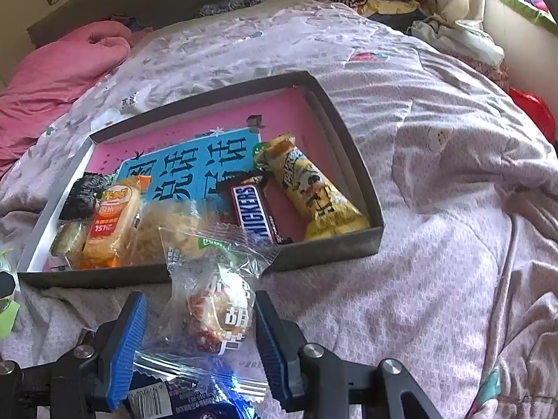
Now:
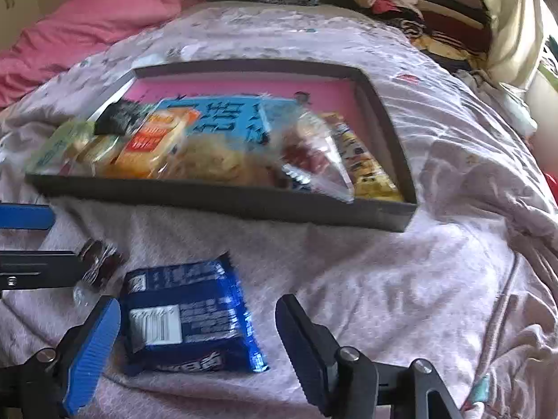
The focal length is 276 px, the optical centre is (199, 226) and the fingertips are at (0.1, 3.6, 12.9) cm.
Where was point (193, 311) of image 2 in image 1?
[178, 383]
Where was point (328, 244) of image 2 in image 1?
[297, 288]
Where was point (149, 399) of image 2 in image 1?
out of view
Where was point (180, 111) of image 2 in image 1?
[133, 179]
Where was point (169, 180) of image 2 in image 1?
[131, 263]
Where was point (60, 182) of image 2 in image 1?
[46, 276]
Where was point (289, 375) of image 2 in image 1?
out of view
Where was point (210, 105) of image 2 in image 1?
[167, 158]
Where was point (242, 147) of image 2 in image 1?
[200, 203]
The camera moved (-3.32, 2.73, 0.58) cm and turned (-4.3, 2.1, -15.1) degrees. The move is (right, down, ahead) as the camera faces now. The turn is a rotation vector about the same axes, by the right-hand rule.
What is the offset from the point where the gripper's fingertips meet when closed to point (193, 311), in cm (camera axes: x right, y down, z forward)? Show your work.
Match in image 1: (178, 383)
Lens distortion: too large to triangulate
Depth by eye: about 12.9 cm
Right of the camera = (x - centre x) * depth / focal length = (193 - 199) * 12.9 / 276 = -0.3 cm
Down from the camera = (y - centre y) * depth / focal length = (311 - 226) * 12.9 / 276 = 4.0 cm
Offset = (right, down, depth) - fingertips = (-0.3, 4.0, 12.9) - (0.1, 3.6, 12.9) = (-0.4, 0.4, 0.0) cm
Is that point where the fingertips would close? yes
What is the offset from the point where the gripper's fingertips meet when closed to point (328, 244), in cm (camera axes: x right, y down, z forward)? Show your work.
Match in image 1: (297, 288)
Lens distortion: too large to triangulate
Depth by eye: about 14.8 cm
Right of the camera: about 7.5 cm
Down from the camera: about 1.0 cm
Offset = (right, down, depth) - fingertips = (7.5, 1.0, 14.8) - (0.1, 3.6, 12.9) = (7.4, -2.6, 1.9) cm
Is that point where the fingertips would close? no
